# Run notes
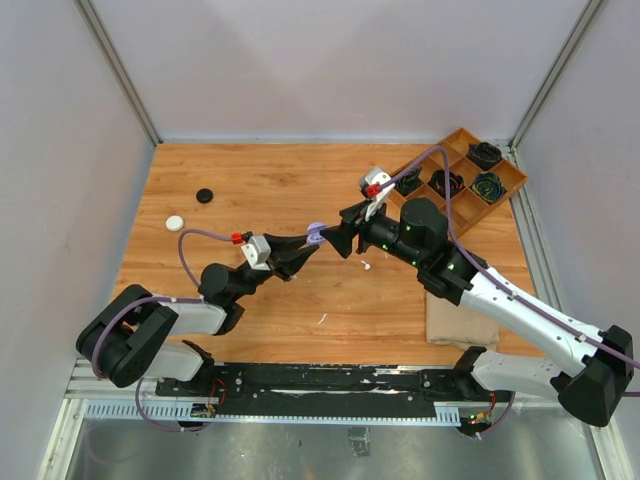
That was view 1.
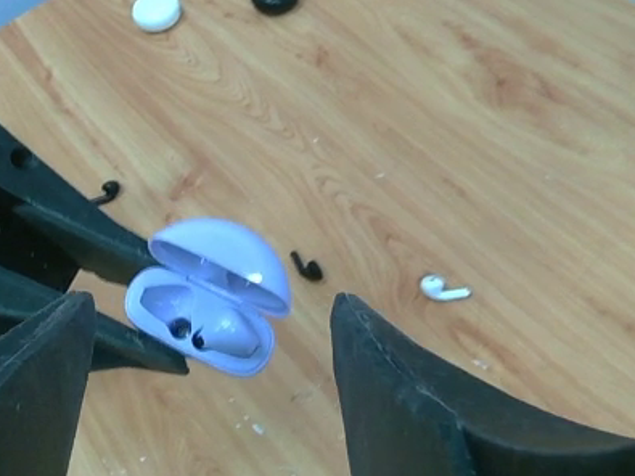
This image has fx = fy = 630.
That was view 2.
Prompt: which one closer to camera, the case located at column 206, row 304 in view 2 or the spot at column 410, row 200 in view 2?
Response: The case located at column 206, row 304 in view 2.

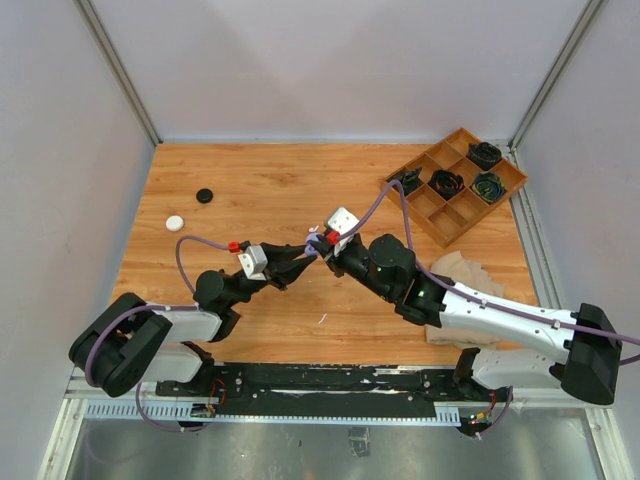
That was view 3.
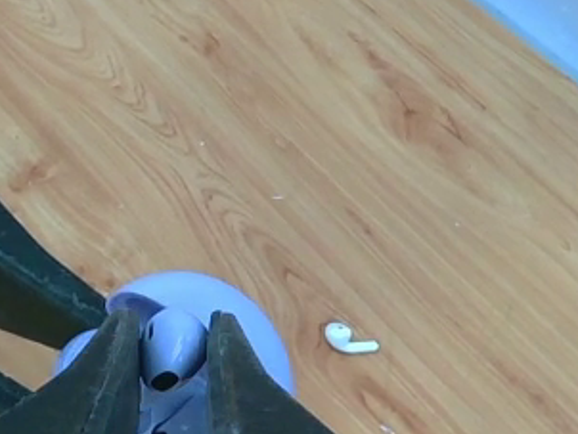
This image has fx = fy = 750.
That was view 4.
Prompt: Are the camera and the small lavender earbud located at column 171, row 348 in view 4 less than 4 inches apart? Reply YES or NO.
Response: NO.

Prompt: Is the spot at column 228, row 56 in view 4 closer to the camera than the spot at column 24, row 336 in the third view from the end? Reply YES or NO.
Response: NO.

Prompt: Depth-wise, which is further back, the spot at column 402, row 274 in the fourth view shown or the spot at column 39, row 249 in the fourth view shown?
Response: The spot at column 402, row 274 in the fourth view shown.

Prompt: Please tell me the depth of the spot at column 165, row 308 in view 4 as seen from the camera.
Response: ~5.8 inches.

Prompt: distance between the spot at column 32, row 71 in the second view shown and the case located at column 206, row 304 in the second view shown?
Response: ~20.3 inches.

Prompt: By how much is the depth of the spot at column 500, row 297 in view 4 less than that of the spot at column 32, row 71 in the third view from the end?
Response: 4.0 inches.

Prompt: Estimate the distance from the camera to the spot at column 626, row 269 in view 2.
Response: ~18.0 inches.

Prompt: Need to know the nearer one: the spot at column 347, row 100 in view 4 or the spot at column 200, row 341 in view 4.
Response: The spot at column 200, row 341 in view 4.

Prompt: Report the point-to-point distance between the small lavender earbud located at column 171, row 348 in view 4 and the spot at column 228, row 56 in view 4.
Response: ~17.8 inches.

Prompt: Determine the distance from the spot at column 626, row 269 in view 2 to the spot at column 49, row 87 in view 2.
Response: ~20.5 inches.

